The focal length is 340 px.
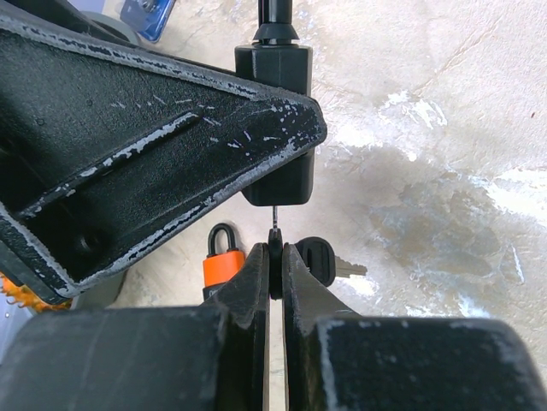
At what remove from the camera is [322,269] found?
17.6cm

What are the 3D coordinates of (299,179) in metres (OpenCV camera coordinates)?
(0.006, -0.010, 0.108)

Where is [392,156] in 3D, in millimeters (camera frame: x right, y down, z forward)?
(80, -38, 237)

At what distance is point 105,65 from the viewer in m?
0.078

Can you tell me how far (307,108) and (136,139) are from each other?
46 mm

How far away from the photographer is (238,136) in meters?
0.092

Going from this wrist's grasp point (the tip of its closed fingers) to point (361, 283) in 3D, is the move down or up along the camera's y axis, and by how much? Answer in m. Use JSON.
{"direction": "down", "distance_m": 0.035}

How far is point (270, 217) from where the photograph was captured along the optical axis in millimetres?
293

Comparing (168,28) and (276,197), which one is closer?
(276,197)

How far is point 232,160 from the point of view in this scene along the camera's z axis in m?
0.094

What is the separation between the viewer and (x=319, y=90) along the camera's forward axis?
0.896 ft

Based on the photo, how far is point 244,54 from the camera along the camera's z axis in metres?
0.093

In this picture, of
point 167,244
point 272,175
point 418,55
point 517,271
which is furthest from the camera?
point 167,244

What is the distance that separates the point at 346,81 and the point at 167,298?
11.03 inches

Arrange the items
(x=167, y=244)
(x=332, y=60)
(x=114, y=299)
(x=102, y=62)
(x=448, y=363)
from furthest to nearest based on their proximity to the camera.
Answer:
(x=114, y=299)
(x=167, y=244)
(x=332, y=60)
(x=102, y=62)
(x=448, y=363)

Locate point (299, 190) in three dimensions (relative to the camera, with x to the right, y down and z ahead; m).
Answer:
(0.006, -0.007, 0.109)

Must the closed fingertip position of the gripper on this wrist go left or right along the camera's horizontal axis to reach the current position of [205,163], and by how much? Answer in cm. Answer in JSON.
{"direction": "left", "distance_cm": 1.9}

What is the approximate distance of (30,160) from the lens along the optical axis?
83 millimetres

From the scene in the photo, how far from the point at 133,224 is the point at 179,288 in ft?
0.912

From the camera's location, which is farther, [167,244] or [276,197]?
[167,244]

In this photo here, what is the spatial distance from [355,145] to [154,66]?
195 mm

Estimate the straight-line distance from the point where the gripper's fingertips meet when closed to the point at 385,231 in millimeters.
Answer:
116

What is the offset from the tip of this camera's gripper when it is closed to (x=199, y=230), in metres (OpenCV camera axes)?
(-0.080, 0.002, 0.191)

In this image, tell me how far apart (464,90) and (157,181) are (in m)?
0.207

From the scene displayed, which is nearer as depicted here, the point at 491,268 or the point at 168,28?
the point at 491,268

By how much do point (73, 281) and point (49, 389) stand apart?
0.200ft

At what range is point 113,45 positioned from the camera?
0.249 ft
